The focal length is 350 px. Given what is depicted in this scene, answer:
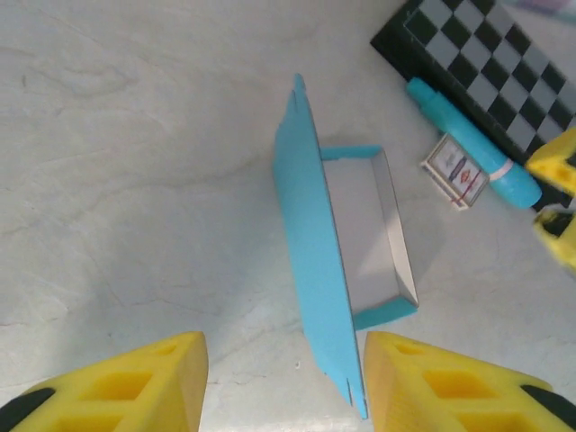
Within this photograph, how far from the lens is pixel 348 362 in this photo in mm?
236

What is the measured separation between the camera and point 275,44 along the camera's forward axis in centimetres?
43.7

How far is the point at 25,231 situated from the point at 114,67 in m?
0.191

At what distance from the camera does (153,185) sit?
1.211ft

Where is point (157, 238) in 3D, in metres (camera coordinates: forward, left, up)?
(0.363, 0.128, -0.022)

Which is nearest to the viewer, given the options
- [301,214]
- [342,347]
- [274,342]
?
[342,347]

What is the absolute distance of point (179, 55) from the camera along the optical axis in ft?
1.307

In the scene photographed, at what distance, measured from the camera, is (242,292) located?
0.380 meters

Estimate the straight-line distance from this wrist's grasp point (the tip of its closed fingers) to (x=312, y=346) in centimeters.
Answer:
28.5

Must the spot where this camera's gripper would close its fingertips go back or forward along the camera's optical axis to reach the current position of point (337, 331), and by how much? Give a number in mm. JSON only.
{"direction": "forward", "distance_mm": 156}

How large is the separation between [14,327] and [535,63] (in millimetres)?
719

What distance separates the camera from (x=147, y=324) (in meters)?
0.347

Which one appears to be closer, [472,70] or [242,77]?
[242,77]

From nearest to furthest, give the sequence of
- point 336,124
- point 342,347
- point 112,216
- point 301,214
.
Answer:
1. point 342,347
2. point 301,214
3. point 112,216
4. point 336,124

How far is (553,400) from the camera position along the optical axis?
0.194 ft

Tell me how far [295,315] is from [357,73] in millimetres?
320

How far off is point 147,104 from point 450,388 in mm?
389

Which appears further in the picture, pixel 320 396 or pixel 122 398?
pixel 320 396

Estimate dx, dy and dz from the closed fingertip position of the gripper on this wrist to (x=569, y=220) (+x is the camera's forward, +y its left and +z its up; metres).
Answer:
(0.144, -0.193, 0.033)

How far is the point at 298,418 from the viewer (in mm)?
377

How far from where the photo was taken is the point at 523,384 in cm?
6.4

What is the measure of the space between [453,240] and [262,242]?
26.2 centimetres

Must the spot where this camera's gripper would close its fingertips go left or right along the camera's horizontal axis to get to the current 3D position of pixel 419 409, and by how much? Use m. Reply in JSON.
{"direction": "right", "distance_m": 0.022}

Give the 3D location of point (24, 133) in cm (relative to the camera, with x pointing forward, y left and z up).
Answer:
(34.1, 25.2, 8.1)

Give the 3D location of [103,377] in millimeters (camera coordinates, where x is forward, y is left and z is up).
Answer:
(69, 35, -32)

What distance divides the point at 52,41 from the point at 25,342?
29.8cm

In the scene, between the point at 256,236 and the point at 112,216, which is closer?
the point at 112,216
